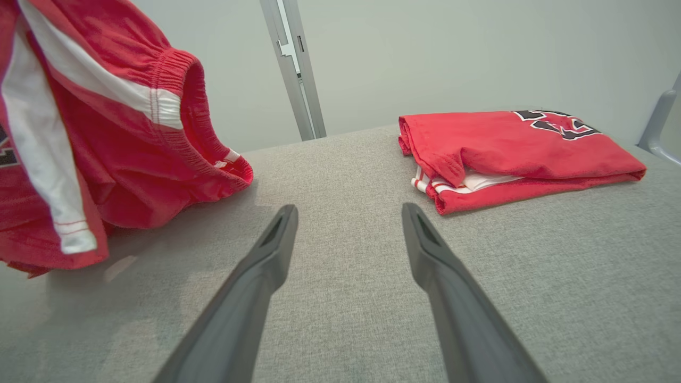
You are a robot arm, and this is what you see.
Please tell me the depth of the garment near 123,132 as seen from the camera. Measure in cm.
Roughly 19 cm from the viewpoint.
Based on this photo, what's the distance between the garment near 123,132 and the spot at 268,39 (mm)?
Close to 534 mm.
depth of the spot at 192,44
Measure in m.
It's about 0.61 m away.
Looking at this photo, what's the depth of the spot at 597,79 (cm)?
It's roughly 70 cm from the lens.
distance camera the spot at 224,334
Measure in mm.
That's 57 mm.
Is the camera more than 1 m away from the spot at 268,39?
No.
